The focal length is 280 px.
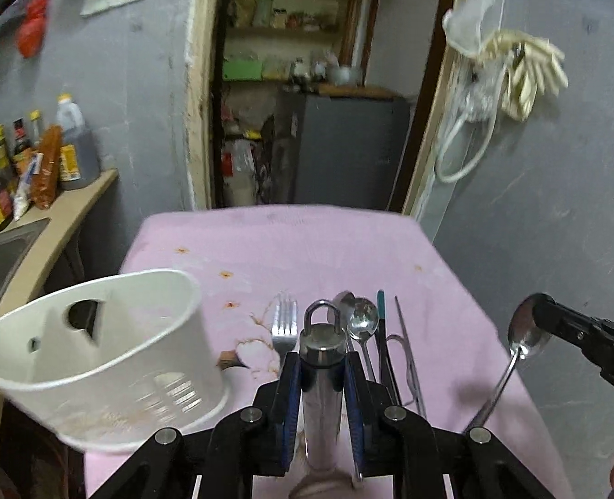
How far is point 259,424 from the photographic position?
0.07m

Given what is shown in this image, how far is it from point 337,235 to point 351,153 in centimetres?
85.1

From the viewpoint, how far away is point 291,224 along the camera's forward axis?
426 millimetres

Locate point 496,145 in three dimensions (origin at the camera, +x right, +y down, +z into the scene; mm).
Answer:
(560, -339, 672)

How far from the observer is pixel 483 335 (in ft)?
0.97

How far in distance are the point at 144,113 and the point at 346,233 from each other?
58.7 centimetres

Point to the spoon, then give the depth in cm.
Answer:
(525,336), 14.1 cm

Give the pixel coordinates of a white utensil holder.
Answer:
(98,359)

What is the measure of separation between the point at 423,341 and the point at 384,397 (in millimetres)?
237

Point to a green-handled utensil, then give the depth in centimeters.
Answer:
[381,304], 32.4 centimeters

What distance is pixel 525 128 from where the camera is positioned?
0.55 meters

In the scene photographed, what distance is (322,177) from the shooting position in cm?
119.7

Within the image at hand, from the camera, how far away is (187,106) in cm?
59.6

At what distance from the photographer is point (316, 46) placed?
160.9cm

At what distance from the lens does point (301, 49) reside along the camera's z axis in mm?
1607

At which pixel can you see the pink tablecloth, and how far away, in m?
(280, 244), 0.389 m

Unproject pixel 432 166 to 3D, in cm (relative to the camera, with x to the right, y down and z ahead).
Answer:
(41.0, -28.9, 84.5)

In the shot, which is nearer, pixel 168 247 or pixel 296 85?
pixel 168 247

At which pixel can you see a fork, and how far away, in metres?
[284, 331], 0.282 metres

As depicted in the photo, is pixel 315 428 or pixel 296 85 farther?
pixel 296 85

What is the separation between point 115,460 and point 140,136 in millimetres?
704

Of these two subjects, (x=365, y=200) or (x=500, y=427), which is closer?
(x=500, y=427)
